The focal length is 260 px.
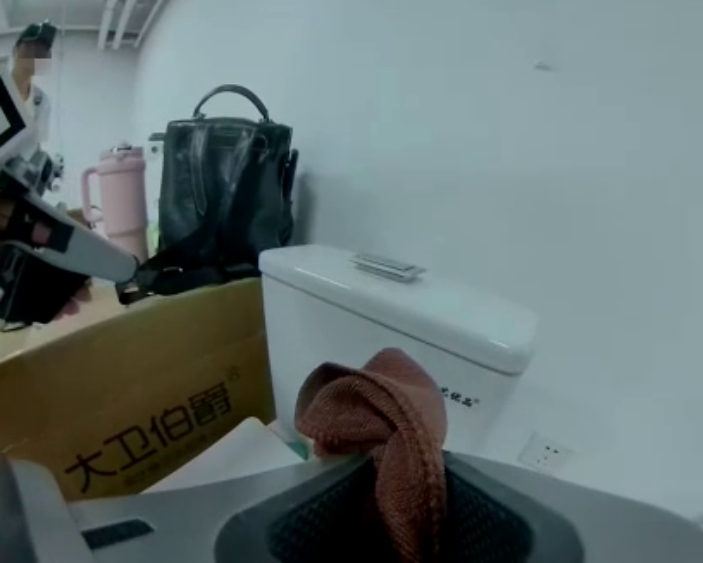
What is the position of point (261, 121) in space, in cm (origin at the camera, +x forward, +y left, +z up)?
(49.7, 19.0, 32.3)

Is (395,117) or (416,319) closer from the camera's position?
(416,319)

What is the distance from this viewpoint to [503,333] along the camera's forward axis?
190mm

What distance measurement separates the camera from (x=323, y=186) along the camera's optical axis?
0.58 m

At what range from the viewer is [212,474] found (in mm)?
324

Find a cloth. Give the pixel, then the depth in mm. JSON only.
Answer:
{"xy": [379, 443], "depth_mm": 92}

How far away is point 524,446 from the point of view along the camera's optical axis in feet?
1.15

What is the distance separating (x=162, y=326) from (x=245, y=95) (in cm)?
42.4

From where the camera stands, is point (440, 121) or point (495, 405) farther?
point (440, 121)

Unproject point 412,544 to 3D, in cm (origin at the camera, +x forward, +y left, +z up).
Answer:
(6.3, -1.7, -9.3)

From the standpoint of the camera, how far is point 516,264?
0.34 m

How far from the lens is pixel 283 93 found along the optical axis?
24.49 inches

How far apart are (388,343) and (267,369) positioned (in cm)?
41.6

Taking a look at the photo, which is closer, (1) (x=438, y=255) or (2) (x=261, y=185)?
(1) (x=438, y=255)

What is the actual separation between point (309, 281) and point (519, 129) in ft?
1.18

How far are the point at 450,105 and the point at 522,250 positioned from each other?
0.26 metres

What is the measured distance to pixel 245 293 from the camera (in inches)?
19.18

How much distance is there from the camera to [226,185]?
45.4cm
